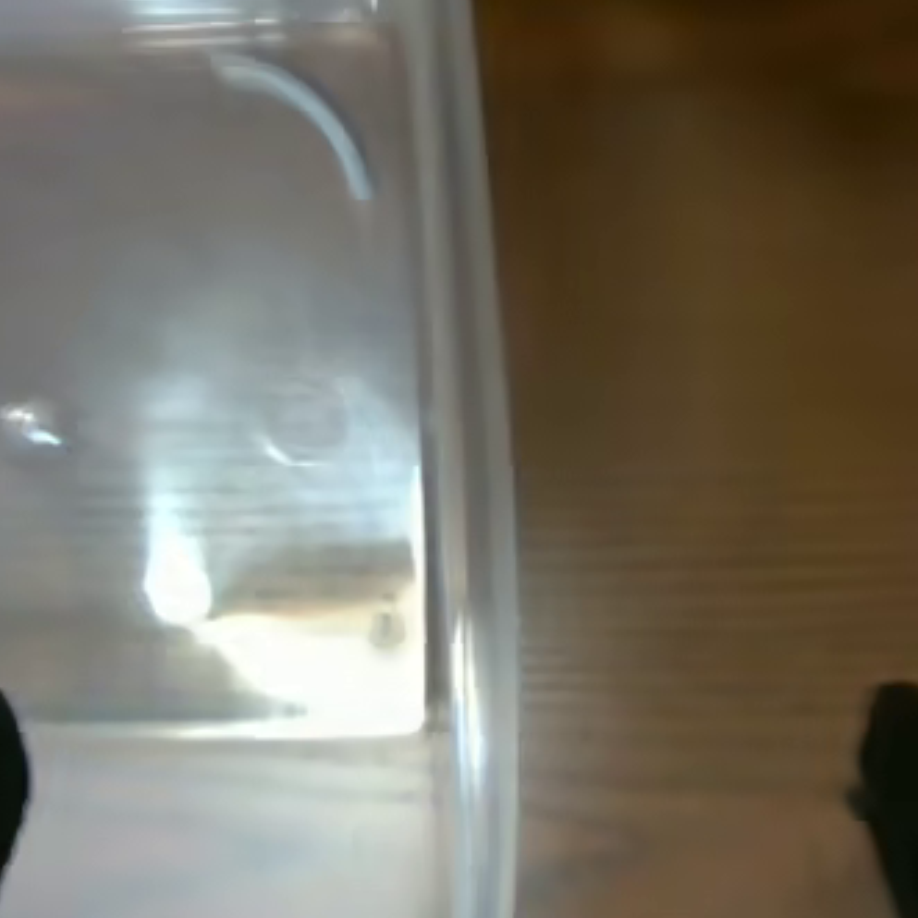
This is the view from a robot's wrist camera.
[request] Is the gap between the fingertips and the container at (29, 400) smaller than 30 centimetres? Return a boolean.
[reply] true
